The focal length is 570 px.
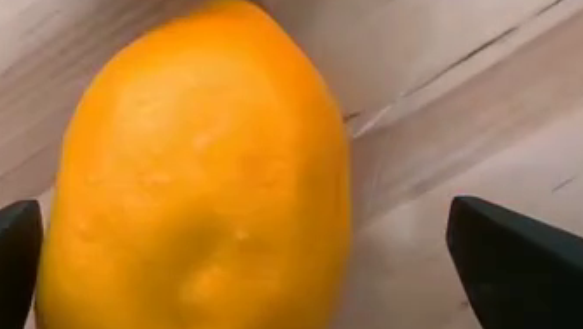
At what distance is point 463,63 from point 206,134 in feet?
0.23

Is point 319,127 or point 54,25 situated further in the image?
point 54,25

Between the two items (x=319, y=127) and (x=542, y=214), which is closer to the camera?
(x=319, y=127)

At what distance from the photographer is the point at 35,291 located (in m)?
0.09

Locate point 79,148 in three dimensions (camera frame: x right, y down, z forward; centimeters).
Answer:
(-3.5, -0.2, 8.9)

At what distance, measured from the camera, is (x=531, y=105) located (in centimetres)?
13.1

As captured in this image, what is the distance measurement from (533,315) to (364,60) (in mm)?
63

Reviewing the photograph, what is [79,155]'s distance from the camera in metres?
0.09

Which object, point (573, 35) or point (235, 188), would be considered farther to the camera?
point (573, 35)

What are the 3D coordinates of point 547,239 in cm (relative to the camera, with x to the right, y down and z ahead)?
(3.8, 1.1, 9.3)

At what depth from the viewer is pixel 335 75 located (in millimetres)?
132

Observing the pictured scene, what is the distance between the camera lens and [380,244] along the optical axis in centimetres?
13.3

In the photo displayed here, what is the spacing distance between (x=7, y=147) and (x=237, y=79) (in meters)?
0.08

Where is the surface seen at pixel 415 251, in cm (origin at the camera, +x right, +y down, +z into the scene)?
(2.6, 1.9, 13.2)

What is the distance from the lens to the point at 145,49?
93mm

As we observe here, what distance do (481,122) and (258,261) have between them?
6.8 cm

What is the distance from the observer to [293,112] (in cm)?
9.1

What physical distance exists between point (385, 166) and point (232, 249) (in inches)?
2.19

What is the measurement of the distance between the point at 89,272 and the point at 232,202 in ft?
0.08

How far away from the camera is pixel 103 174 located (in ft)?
0.28

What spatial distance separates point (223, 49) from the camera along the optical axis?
91mm
